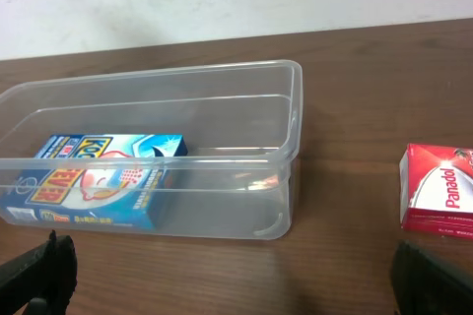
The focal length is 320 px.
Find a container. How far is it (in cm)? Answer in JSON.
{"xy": [230, 104], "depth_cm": 31.7}
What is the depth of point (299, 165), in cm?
31.7
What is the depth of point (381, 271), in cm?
22.3
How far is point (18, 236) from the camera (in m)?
0.315
